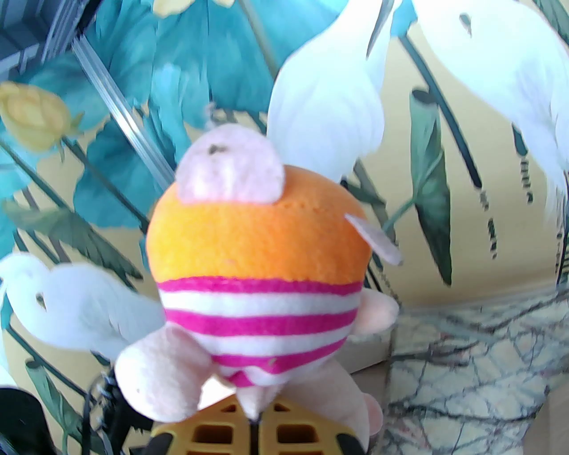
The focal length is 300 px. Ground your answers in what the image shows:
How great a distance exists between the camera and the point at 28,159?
47.9 cm

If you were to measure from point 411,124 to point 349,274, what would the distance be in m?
0.374

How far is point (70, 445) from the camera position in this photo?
405mm

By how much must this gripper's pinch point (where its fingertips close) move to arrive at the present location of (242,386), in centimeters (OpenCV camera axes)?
(-0.6, -0.4, -1.3)

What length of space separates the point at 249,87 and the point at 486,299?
57.8 centimetres

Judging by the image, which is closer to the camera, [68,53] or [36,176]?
[36,176]

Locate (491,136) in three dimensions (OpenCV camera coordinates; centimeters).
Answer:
(32.6, -13.0, 29.2)

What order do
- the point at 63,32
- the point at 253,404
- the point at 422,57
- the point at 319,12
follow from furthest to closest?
the point at 63,32, the point at 319,12, the point at 422,57, the point at 253,404

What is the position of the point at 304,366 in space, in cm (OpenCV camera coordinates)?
(1.4, 4.0, 8.0)

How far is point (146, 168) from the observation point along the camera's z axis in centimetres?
68.5

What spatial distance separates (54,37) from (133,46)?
2.350 m

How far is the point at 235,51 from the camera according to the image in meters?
0.425

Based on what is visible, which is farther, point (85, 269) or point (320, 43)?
point (85, 269)

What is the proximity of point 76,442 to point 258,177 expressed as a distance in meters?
0.710

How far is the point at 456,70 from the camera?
272 millimetres

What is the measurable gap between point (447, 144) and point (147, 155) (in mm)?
630

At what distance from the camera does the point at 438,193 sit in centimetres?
39.3

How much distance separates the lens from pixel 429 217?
42.3 cm

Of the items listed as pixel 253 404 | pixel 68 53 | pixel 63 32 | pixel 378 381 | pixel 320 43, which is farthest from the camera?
pixel 63 32

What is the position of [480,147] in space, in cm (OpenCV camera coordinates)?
(31.6, -11.7, 31.1)

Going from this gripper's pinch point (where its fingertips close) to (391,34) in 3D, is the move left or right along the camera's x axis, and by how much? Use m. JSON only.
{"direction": "right", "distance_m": 0.176}

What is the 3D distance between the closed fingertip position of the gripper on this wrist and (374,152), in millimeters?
409

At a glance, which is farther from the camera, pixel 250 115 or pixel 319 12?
pixel 250 115

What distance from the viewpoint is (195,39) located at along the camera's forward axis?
0.442 m

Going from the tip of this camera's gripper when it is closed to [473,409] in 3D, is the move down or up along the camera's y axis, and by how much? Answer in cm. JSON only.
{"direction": "down", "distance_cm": 21.3}

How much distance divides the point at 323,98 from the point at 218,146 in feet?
1.278

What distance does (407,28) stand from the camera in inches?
10.81
